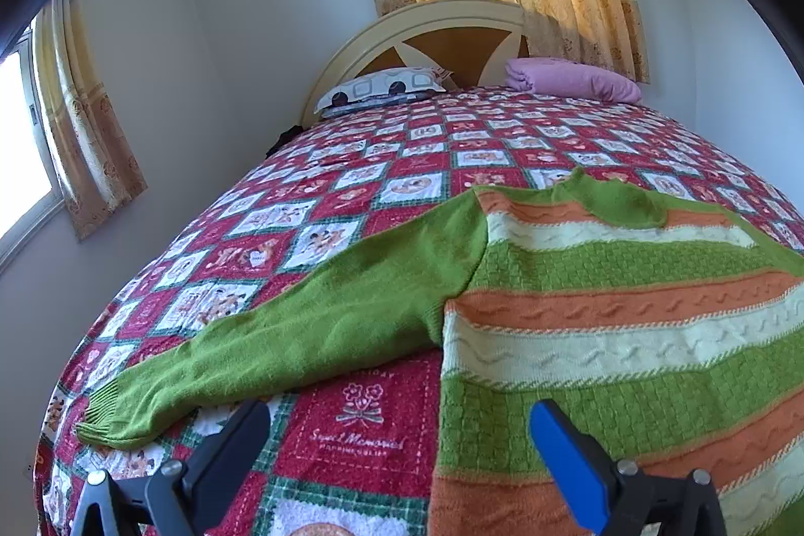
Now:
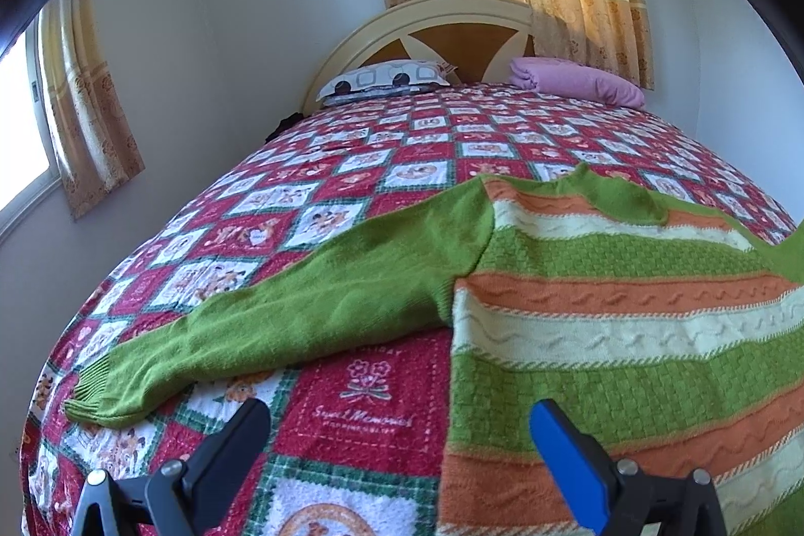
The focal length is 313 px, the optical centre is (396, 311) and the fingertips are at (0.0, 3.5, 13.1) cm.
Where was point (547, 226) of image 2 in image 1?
[542, 237]
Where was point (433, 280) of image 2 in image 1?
[424, 302]
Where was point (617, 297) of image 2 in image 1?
[614, 308]
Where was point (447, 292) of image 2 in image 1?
[438, 314]
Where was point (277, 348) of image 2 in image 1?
[275, 374]
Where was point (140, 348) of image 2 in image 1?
[147, 372]
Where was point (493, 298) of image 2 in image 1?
[485, 317]
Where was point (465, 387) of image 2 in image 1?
[454, 412]
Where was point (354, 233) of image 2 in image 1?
[349, 254]
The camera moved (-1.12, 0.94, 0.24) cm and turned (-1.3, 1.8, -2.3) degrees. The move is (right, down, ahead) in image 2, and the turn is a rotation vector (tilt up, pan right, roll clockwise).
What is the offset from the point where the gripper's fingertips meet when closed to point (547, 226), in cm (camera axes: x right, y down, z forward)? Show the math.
Match in image 1: (542, 237)
Lens distortion: too large to triangulate
Estimated depth ~ 23.6 cm
Right of the camera ~ 12.9 cm
Down from the camera ~ -7.1 cm
From the fingertips = (right, down, depth) - fingertips = (12.9, -7.1, 23.6) - (0.0, 3.5, 13.1) = (12.9, -10.6, 10.5) cm
Between the fingers? no
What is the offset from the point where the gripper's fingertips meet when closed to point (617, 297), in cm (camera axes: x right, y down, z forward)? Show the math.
Match in image 1: (614, 308)
Lens distortion: too large to triangulate
Estimated depth ~ 17.0 cm
Right of the camera ~ 14.8 cm
Down from the camera ~ -0.9 cm
From the fingertips = (right, down, depth) - fingertips = (14.8, -0.9, 17.0) - (0.0, 3.5, 13.1) = (14.8, -4.4, 3.9) cm
Between the fingers? no
